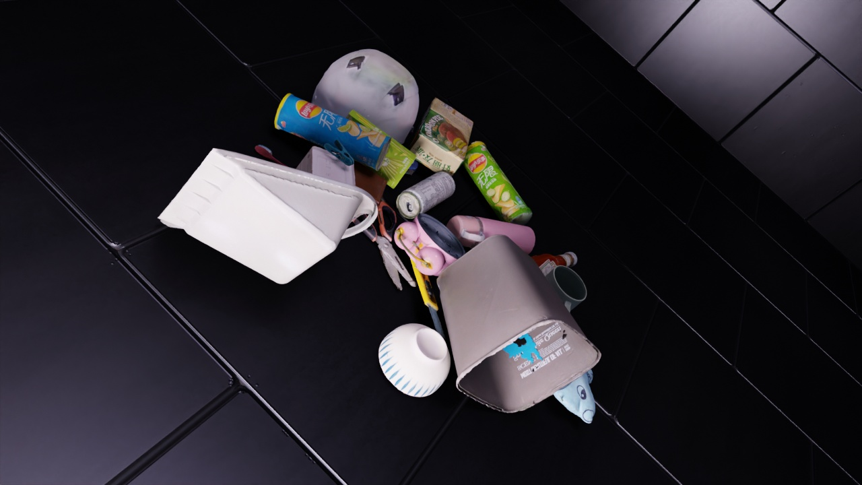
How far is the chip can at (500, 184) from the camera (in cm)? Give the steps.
Opposite edges: (468, 146), (523, 224)
Real span across the view: about 21.8 cm
Span in pixels = sqrt((523 - 468)^2 + (224 - 146)^2) = 95 px
Focal length: about 620 px
Depth = focal length * real span / span in pixels = 620 * 21.8 / 95 = 142.3 cm
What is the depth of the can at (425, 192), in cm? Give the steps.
Opposite edges: (397, 210), (453, 179)
Real span across the view: about 12.9 cm
Span in pixels = sqrt((453 - 397)^2 + (210 - 179)^2) = 64 px
Depth = focal length * real span / span in pixels = 620 * 12.9 / 64 = 125.0 cm
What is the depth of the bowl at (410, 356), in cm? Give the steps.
Opposite edges: (414, 323), (414, 397)
Real span across the view: about 11.6 cm
Span in pixels = 397 - 323 = 74 px
Depth = focal length * real span / span in pixels = 620 * 11.6 / 74 = 97.2 cm
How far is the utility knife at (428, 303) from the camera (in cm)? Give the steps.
Opposite edges: (414, 261), (438, 332)
Real span across the view: about 13.0 cm
Span in pixels = sqrt((438 - 414)^2 + (332 - 261)^2) = 75 px
Depth = focal length * real span / span in pixels = 620 * 13.0 / 75 = 107.5 cm
